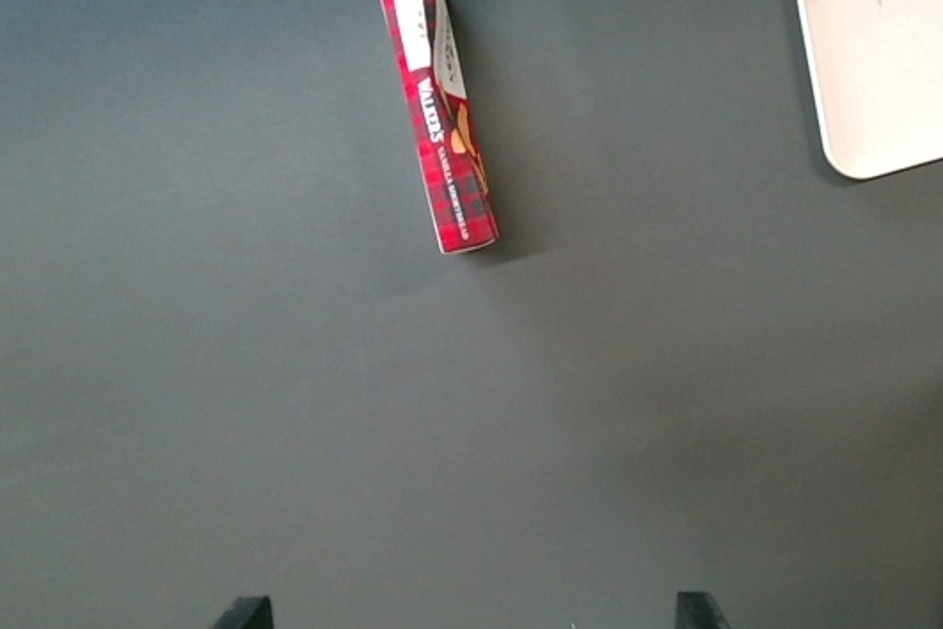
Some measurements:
The left/right gap between the gripper fingers and the red cookie box at column 435, row 100 measures 47 mm left.
In the gripper frame, the vertical correction needed to align with the red cookie box at column 435, row 100 is 194 mm up.
The along-axis distance from the fingertips to the red cookie box at column 435, row 100 works out to 372 mm.
